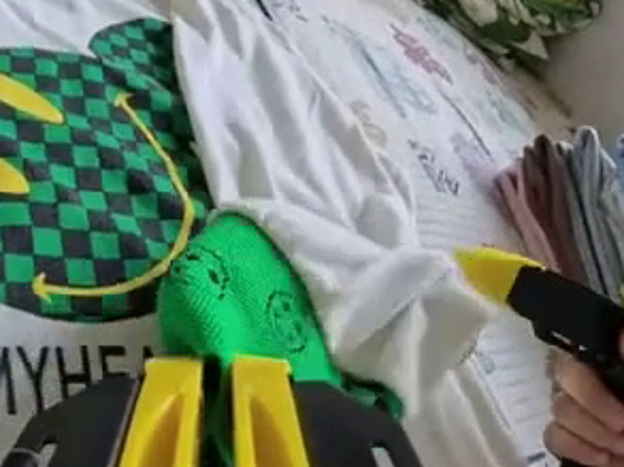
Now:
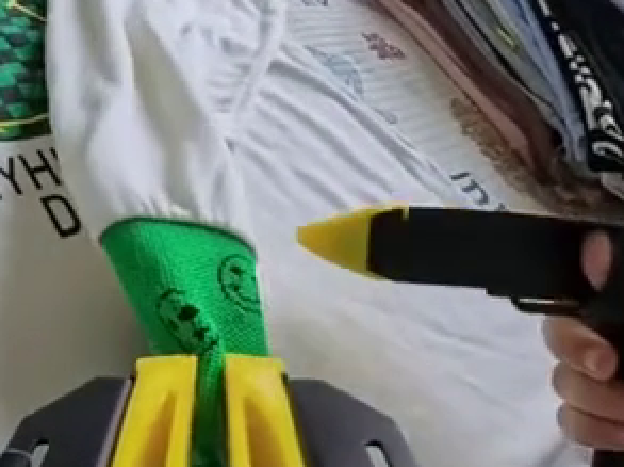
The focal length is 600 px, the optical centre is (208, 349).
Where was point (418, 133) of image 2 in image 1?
[509, 395]
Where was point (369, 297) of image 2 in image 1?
out of view
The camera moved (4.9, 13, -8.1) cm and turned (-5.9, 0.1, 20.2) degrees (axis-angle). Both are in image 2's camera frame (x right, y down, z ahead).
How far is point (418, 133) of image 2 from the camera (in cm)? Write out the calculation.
Match in image 1: (509, 395)
Lens distortion: too large to triangulate
Depth ≈ 64.3 cm
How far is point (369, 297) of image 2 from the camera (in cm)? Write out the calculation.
Match in image 1: out of view, so can't triangulate
Depth ≈ 41.9 cm
